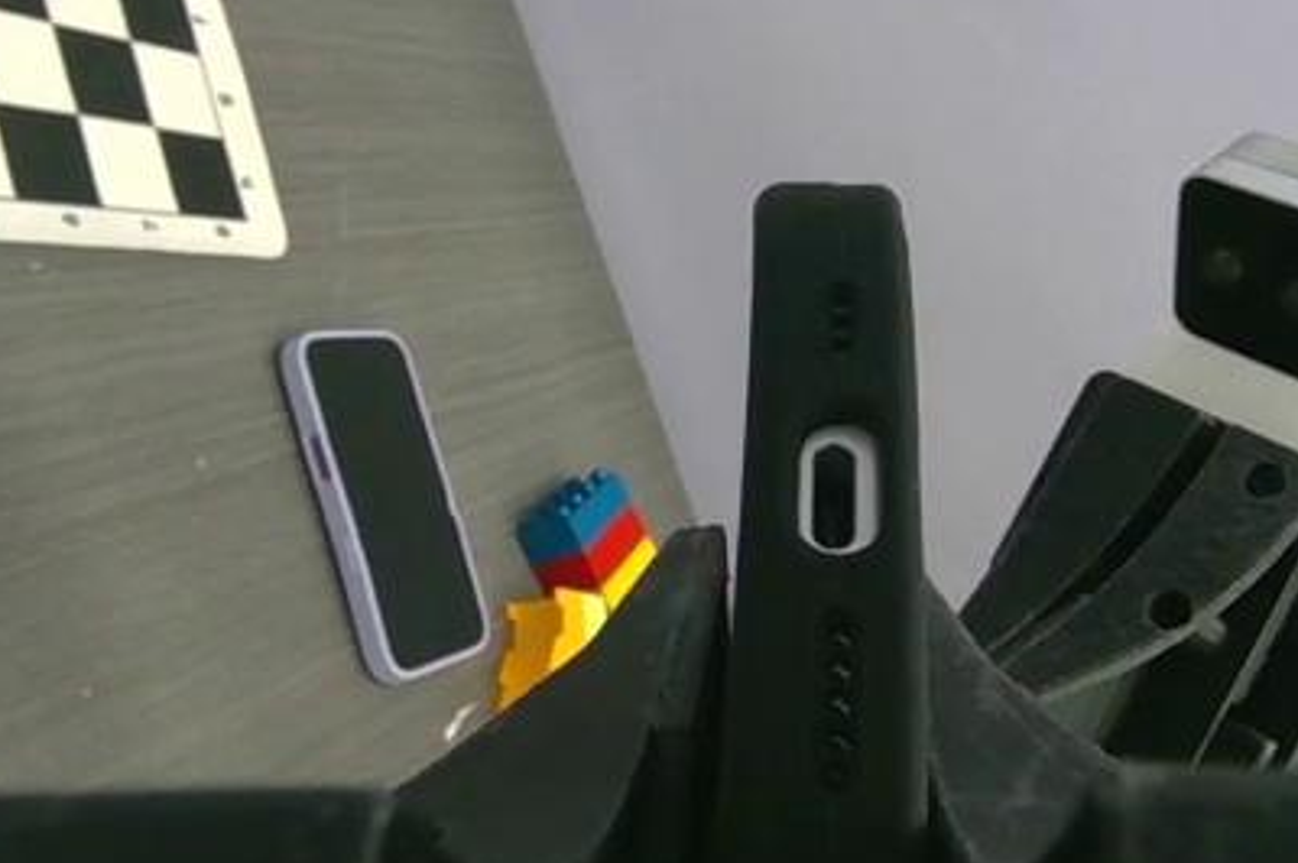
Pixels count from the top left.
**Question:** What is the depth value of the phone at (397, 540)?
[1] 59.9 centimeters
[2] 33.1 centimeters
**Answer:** [1]

